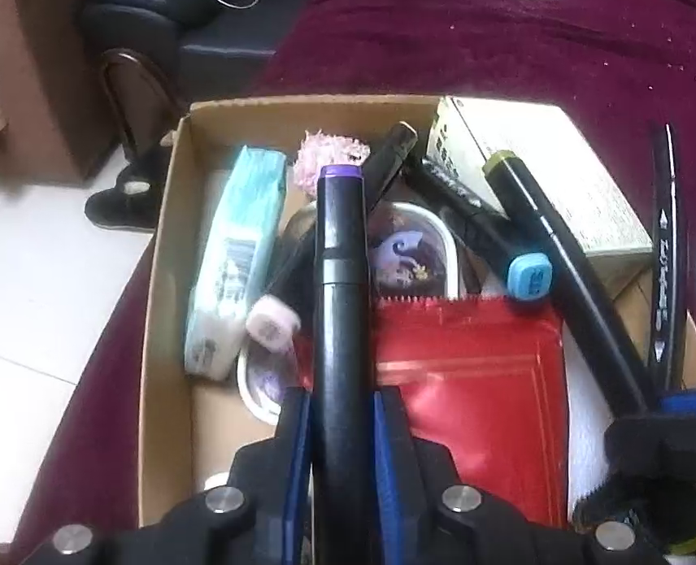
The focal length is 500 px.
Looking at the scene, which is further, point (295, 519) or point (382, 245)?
point (382, 245)

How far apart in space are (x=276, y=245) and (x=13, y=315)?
125.0 cm

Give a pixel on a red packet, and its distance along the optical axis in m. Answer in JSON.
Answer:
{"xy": [467, 398], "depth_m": 0.130}

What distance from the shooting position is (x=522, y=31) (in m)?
0.37

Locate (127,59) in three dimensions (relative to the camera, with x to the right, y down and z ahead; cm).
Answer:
(-56.2, -56.5, 109.3)

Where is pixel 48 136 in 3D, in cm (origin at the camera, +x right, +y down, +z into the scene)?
(-81.7, -39.5, 114.5)

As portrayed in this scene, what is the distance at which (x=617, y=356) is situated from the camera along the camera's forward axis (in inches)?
5.18

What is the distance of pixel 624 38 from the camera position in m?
0.38

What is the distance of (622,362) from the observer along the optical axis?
130 mm

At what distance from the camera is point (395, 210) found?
0.19 m

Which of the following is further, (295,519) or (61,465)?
(61,465)

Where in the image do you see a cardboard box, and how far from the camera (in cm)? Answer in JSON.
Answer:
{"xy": [170, 244], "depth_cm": 19.0}

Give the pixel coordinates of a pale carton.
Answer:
[540, 175]

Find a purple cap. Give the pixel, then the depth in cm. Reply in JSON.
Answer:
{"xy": [341, 341], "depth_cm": 12.1}

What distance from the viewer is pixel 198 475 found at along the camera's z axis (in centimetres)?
16.4

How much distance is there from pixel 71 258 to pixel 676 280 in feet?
4.37

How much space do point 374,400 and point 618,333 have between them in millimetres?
78

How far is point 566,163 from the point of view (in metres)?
0.21

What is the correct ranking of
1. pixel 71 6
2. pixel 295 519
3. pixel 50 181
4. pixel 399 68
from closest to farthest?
pixel 295 519, pixel 399 68, pixel 71 6, pixel 50 181

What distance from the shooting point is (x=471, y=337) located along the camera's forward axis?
0.14 m

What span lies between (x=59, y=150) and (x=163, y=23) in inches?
18.76

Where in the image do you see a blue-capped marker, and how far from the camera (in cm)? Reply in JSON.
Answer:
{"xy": [528, 276], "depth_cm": 14.3}
